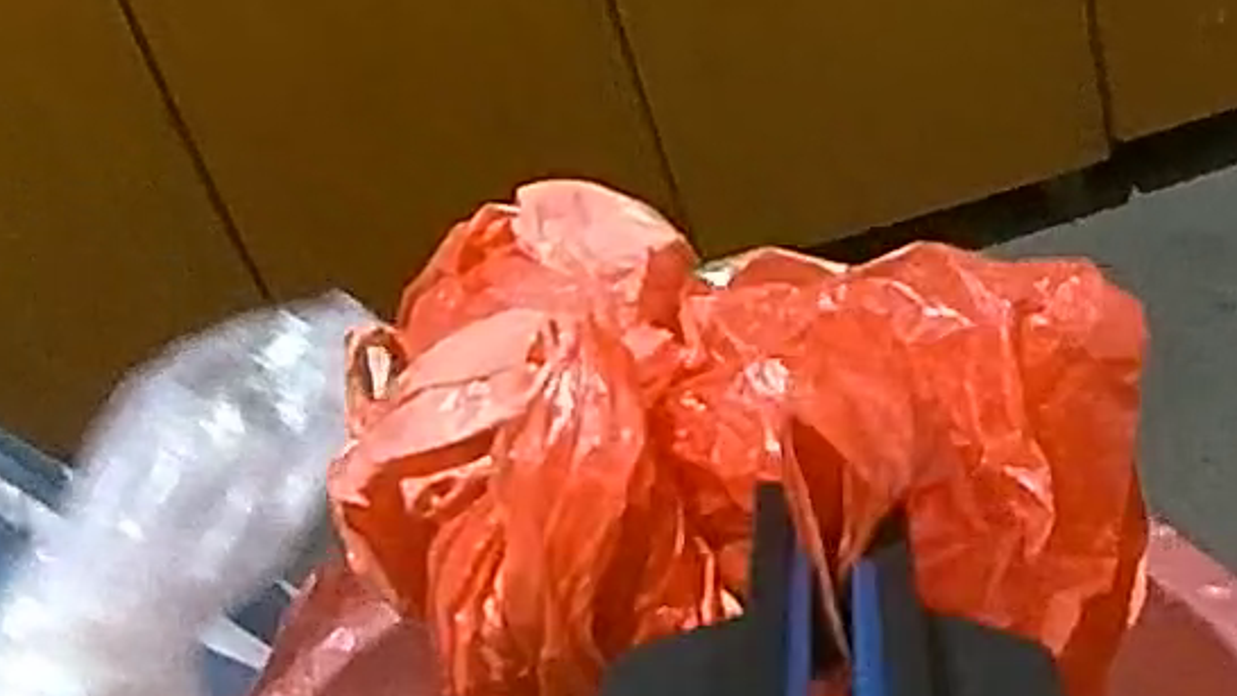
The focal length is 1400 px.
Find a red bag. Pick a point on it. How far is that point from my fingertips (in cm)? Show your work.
Where the fingertips would meet: at (838, 569), depth: about 12.9 cm
Red bag: at (576, 418), depth: about 13.8 cm
Forward = object depth - fingertip depth = 13.8 - 12.9 = 0.9 cm
Right of the fingertips: about -2.6 cm
Down from the fingertips: about -1.3 cm
Total distance = sqrt(forward^2 + right^2 + down^2) = sqrt(0.9^2 + (-2.6)^2 + (-1.3)^2) = 3.0 cm
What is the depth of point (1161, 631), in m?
0.302
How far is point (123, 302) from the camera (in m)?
1.129
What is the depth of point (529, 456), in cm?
13.8
